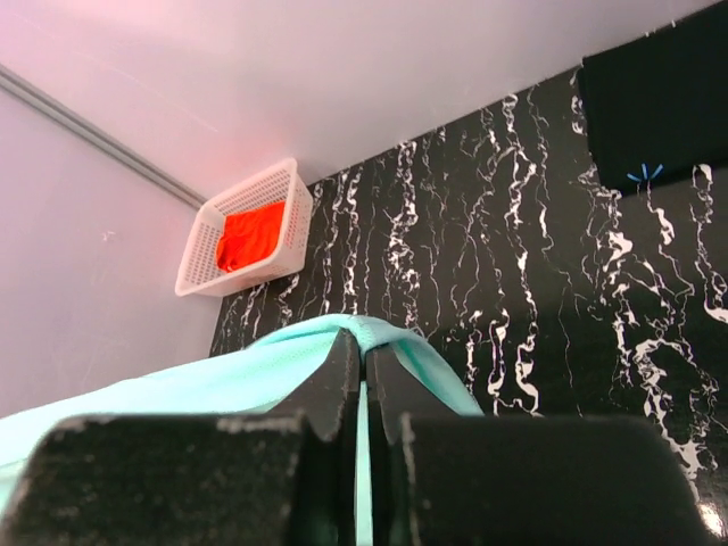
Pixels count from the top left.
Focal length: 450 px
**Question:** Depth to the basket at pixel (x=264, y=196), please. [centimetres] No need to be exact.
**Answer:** about 104 centimetres

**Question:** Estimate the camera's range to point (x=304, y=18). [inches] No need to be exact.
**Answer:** about 27 inches

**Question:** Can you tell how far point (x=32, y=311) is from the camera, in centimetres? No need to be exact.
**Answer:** about 79 centimetres

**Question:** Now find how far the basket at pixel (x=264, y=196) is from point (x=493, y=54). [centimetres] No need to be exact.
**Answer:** about 58 centimetres

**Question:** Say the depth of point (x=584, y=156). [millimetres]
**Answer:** about 651 millimetres

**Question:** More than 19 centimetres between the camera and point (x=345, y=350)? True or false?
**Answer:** false

